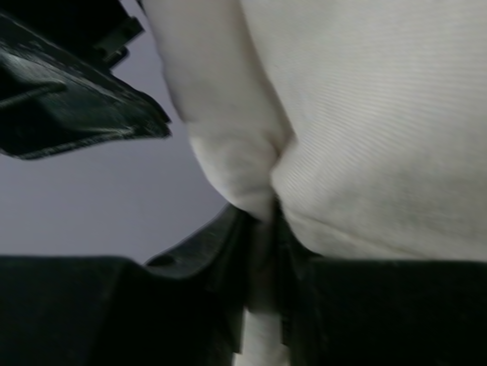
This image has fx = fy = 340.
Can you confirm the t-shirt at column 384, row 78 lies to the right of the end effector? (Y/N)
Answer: Y
